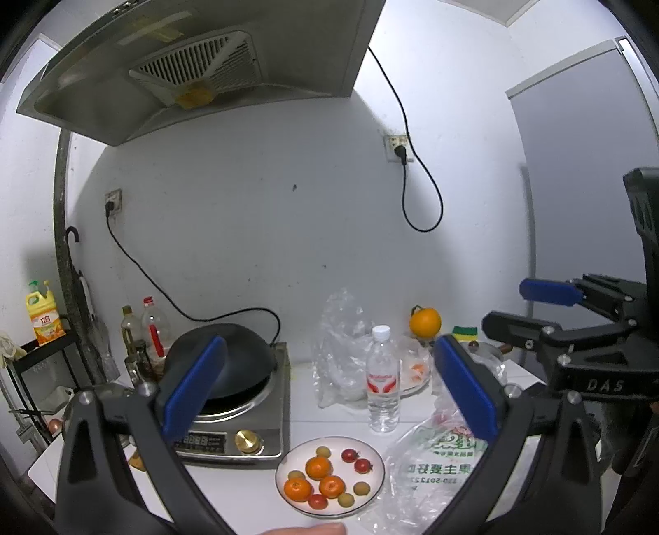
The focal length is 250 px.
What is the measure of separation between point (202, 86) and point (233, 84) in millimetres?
112

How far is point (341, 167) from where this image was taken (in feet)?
2.320

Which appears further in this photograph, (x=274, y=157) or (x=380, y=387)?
(x=274, y=157)

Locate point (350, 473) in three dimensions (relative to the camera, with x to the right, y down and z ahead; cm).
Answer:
(4.0, 35.3, 32.2)

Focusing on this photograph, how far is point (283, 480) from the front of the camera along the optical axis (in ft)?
0.975

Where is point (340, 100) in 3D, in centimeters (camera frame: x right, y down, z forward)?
(4.0, -52.7, 67.8)

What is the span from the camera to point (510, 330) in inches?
4.66

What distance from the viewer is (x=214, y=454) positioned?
1.022 ft

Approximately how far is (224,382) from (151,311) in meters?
0.359

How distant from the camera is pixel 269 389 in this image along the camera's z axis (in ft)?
1.602

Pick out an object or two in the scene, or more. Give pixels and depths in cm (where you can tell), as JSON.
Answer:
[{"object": "clear bag", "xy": [340, 354]}, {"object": "large orange", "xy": [425, 322], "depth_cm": 66.9}, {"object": "white plate", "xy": [373, 455], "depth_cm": 33.8}]

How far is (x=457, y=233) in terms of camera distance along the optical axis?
0.760 m

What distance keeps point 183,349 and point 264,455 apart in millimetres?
303

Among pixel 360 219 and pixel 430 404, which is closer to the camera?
pixel 430 404

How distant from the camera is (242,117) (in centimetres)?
66.1

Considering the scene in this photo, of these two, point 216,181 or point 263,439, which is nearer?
point 263,439

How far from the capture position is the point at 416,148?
715 millimetres

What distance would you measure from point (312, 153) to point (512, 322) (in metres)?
0.701
